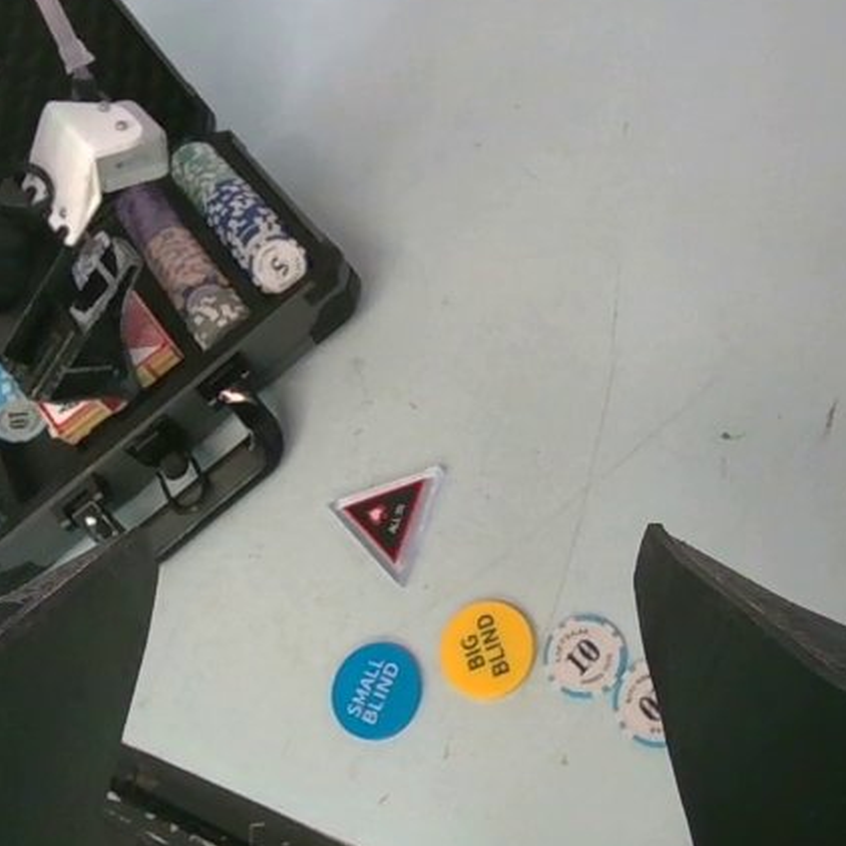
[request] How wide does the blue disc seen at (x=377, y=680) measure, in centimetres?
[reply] 4.9 cm
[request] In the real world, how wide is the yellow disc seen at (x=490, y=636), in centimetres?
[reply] 5.0 cm
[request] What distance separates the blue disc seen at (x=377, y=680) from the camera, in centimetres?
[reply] 45.6 cm
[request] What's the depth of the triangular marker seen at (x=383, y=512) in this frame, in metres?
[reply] 0.505 m
